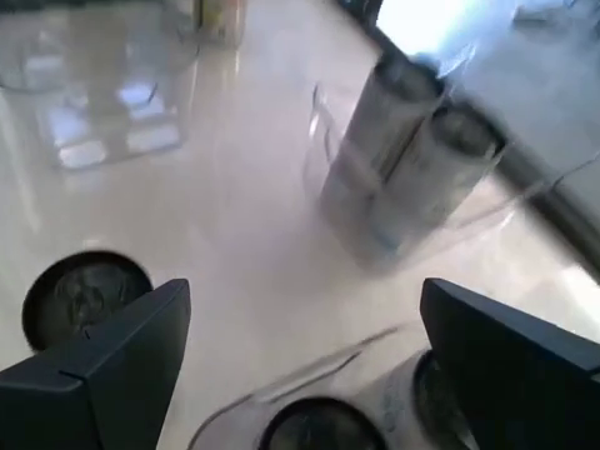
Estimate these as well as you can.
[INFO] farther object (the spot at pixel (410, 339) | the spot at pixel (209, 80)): the spot at pixel (209, 80)
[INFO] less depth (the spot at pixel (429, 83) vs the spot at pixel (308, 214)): the spot at pixel (429, 83)
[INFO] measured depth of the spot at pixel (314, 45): 586 mm
